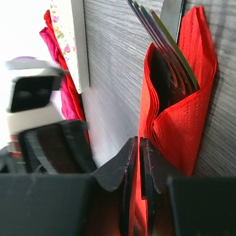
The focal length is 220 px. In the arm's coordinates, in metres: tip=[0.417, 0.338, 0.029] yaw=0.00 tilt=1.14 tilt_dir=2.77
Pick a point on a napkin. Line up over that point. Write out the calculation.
Napkin: pixel (182, 122)
Spot straight below the gripper: (159, 137)
Offset right in the picture: about 0.037 m
Offset up in the picture: about 0.036 m
Picture right, in the arm's axes = (cos(yaw), sin(yaw)) = (cos(0.00), sin(0.00)) = (1.000, 0.000)
Picture up, in the arm's axes = (-sin(yaw), cos(yaw)) = (0.000, 1.000)
Move = offset right * picture right + offset up * picture up = 0.037 * (1.000, 0.000) + 0.036 * (0.000, 1.000) = (0.037, 0.036) m
New position = tip + move = (0.417, 0.338) + (0.037, 0.036) = (0.454, 0.374) m
Distance to move = sqrt(0.037^2 + 0.036^2) = 0.052 m
Lined up to begin with (within 0.02 m)? 0.052 >= 0.02, so no
